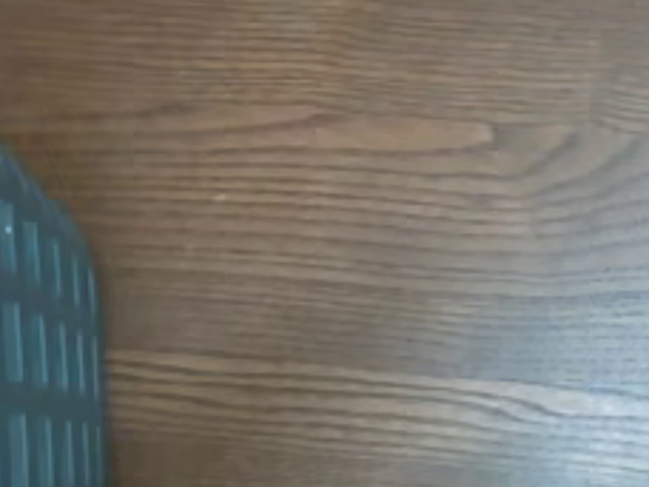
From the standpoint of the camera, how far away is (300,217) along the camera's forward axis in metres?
0.452

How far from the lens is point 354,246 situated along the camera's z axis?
1.458 ft

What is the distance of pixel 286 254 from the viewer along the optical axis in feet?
1.472

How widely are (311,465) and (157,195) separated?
151 millimetres

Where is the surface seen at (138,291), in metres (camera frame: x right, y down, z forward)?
(-0.088, 0.024, 0.455)

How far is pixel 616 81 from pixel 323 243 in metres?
0.161

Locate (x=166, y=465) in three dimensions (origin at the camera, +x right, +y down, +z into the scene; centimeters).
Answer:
(-7.3, 10.5, 43.4)

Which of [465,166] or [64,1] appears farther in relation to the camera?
[64,1]

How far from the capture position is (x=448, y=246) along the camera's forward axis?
438mm

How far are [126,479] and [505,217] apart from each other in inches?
8.54

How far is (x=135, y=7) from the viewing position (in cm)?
49.0

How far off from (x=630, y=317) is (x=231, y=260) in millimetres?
190

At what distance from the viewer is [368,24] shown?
0.470 metres

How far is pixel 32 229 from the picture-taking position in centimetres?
36.0

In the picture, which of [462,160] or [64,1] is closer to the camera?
[462,160]

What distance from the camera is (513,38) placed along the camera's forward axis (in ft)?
1.498

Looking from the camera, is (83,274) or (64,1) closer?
(83,274)

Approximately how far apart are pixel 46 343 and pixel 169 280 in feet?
0.336

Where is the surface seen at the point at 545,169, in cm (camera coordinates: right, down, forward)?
(10.6, -3.5, 43.9)

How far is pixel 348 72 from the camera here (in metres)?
0.465

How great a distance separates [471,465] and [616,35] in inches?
8.59
